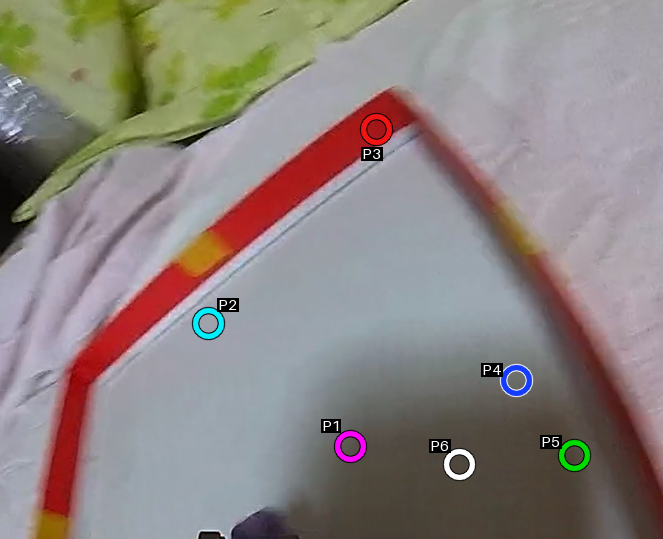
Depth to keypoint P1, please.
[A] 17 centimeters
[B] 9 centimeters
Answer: [A]
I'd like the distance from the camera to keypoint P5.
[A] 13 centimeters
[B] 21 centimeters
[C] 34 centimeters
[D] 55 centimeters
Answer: [A]
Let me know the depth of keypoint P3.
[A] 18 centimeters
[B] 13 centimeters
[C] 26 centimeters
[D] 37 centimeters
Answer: [C]
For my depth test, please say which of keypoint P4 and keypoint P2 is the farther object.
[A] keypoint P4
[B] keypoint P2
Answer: [B]
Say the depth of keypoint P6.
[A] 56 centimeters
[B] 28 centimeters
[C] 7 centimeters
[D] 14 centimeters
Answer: [D]
